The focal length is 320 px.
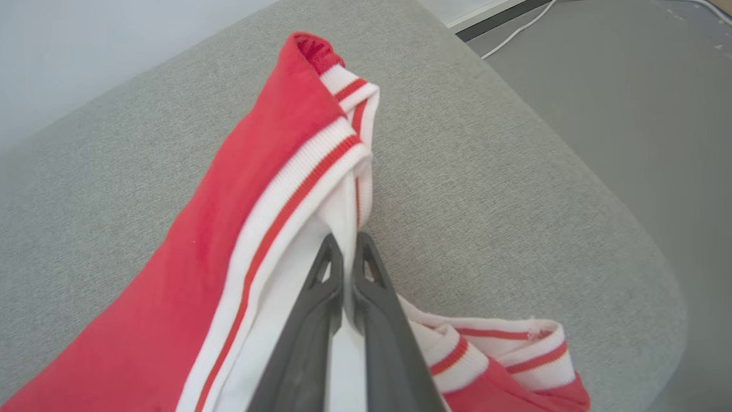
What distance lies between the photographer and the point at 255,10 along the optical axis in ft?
1.457

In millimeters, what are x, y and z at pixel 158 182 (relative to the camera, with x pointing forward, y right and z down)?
(247, -168, -19)

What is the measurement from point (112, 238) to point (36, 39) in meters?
0.329

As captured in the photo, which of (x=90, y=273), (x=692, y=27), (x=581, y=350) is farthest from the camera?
(x=692, y=27)

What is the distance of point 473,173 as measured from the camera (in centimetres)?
22.6

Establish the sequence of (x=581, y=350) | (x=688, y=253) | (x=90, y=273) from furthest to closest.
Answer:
(x=688, y=253), (x=90, y=273), (x=581, y=350)

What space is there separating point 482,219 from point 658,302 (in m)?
0.109

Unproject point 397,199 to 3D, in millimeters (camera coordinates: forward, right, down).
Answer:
(221, 22, -5)

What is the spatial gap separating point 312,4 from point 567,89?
0.542 m

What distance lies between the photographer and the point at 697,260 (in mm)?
471

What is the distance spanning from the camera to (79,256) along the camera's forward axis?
0.752ft

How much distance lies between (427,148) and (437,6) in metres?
0.499

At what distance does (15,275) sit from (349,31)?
0.357m

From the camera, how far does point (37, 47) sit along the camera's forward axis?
35.5 cm

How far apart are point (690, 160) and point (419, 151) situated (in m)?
0.600

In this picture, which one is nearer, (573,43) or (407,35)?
(407,35)

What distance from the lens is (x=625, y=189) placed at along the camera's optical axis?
20.66 inches

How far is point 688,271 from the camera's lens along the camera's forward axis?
0.469m

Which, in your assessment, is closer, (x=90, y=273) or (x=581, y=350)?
(x=581, y=350)

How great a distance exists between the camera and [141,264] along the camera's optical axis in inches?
8.66

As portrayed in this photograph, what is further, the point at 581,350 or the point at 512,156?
the point at 512,156

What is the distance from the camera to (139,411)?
0.172m

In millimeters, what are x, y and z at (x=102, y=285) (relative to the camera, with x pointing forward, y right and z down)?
(218, -192, 58)
